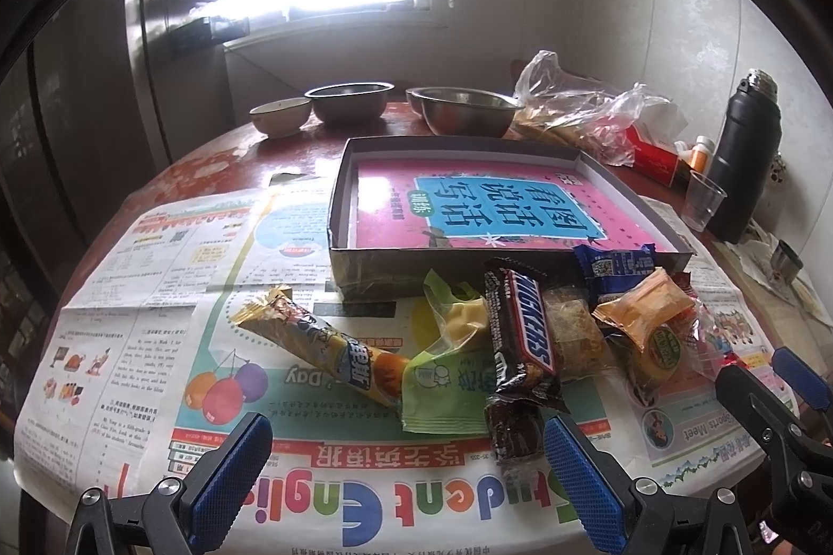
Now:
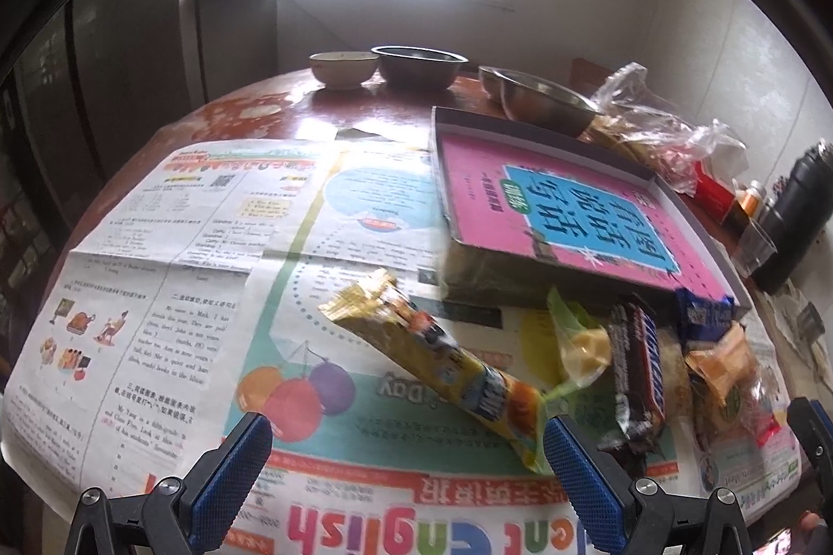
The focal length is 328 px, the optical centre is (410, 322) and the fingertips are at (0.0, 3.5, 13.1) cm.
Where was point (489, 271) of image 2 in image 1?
[368, 268]
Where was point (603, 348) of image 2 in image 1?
[477, 314]
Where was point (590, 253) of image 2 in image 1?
[493, 237]
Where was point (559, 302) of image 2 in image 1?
[440, 284]
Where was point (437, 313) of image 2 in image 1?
[336, 313]
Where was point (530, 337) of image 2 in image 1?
[420, 320]
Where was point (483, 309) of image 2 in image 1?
[379, 304]
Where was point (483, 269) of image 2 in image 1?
[362, 268]
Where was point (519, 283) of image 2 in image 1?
[402, 274]
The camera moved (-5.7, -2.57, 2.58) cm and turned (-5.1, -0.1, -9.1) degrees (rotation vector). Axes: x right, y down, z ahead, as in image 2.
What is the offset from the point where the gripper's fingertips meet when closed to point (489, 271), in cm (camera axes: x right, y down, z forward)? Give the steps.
Same point in image 1: (368, 268)
Lens distortion: small
Without the rotation = (368, 268) rotated by (5.1, 0.1, 9.1) degrees = (379, 232)
Parallax in x = 379 - 489 = -110 px
Pixels from centre = 379 - 410 = -31 px
Depth = (focal length × move right - pixels from centre × move ahead) / parallax = (328 × (-5.7) - (-31) × 2.58) / (-110) = (-1869.6 - (-79.98)) / (-110) = -1789.62 / (-110) = 16.3 cm
Right of the camera ≈ 4.1 cm
Down from the camera ≈ -2.6 cm
Offset = (right, down, depth) - fingertips = (4.1, -2.6, 16.3) - (0.0, 3.5, 13.1) = (4.1, -6.1, 3.2) cm
Is that point where the fingertips would close? no
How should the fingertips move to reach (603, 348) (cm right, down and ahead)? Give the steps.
Same point in image 1: (477, 314)
Lens distortion: too large to triangulate
Depth by eye ≈ 13.7 cm
Right of the camera ≈ 9.2 cm
Down from the camera ≈ 1.2 cm
Offset = (right, down, depth) - fingertips = (9.2, 1.2, 13.7) - (0.0, 3.5, 13.1) = (9.2, -2.3, 0.6) cm
Is that point where the fingertips would close? no
